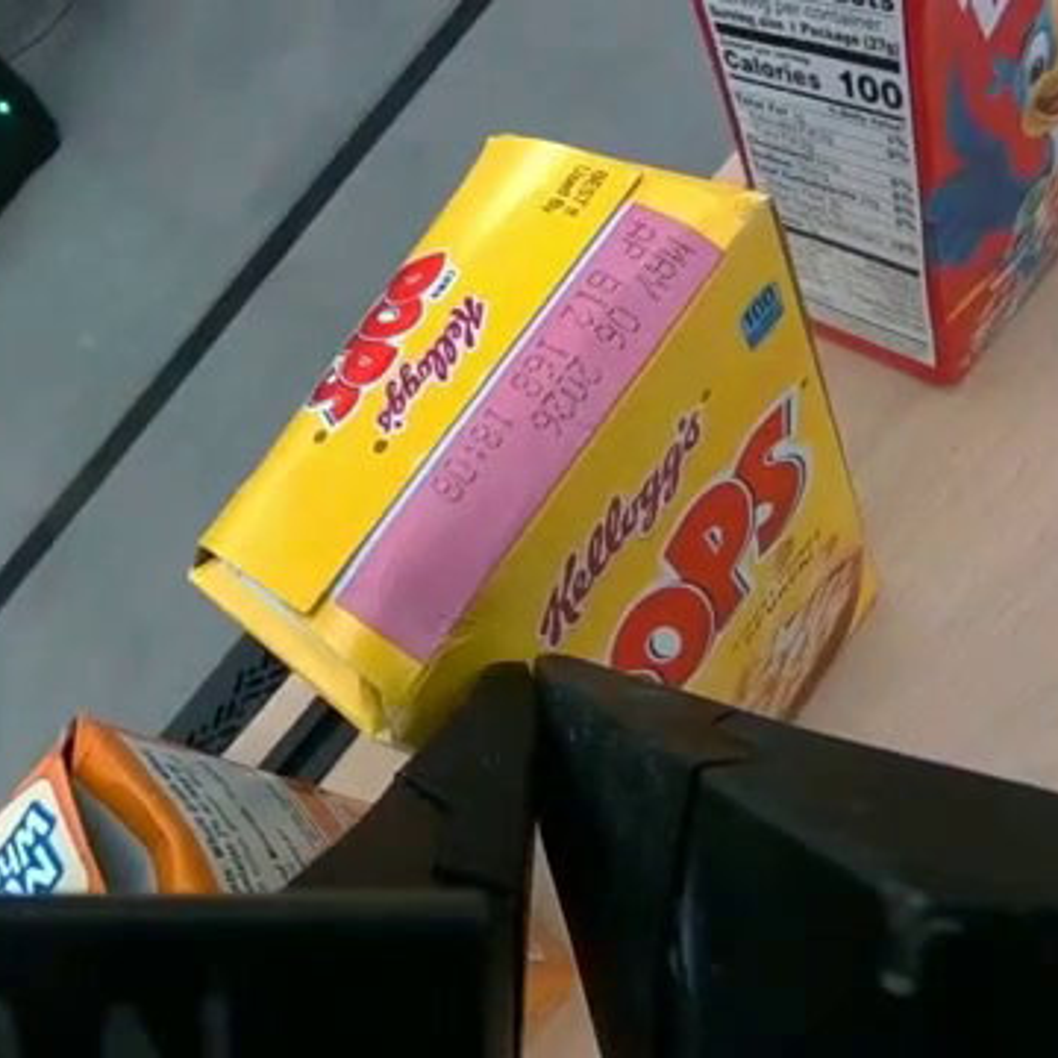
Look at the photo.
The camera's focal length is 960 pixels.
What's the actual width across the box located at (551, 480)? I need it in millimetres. 71 millimetres
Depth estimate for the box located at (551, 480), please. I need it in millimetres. 102 millimetres
